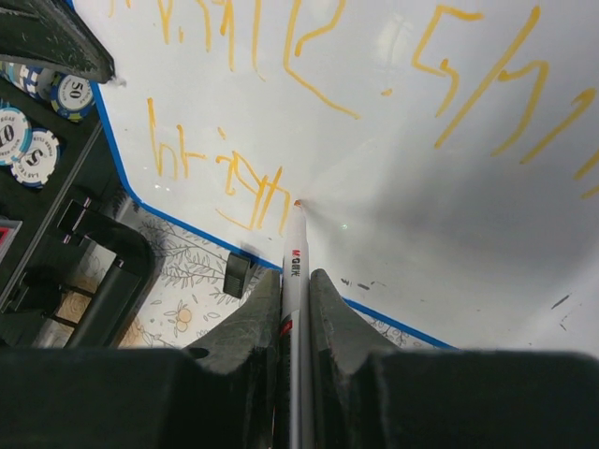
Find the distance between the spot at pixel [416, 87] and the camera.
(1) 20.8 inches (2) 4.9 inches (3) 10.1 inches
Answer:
2
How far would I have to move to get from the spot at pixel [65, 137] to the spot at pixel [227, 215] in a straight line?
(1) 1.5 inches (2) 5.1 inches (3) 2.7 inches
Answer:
2
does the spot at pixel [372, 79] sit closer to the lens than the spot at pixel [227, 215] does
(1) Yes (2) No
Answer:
1
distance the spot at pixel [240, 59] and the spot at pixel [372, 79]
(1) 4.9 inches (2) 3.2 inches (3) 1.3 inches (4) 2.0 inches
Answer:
4
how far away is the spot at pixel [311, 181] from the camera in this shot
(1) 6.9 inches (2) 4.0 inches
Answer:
1
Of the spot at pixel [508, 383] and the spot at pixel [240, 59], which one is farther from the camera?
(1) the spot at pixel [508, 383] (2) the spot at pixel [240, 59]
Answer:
2
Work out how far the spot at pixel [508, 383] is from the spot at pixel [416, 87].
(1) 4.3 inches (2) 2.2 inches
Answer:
1
